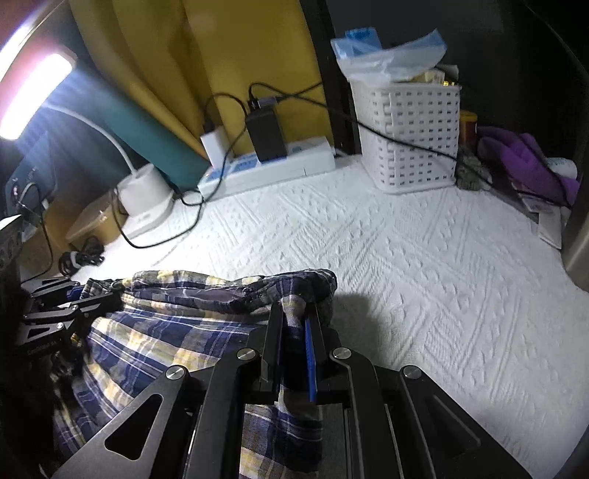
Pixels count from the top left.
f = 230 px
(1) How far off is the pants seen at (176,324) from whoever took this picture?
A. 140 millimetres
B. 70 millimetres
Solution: A
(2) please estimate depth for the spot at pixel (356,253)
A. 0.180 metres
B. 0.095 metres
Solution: A
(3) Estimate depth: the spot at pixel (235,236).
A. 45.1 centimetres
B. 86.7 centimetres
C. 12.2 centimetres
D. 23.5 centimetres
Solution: D
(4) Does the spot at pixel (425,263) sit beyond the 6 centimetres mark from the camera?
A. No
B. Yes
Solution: B
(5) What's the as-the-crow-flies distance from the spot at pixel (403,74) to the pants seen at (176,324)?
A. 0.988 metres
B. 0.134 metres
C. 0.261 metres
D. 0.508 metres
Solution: C
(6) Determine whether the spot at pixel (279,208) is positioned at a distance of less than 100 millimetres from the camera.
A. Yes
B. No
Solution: B
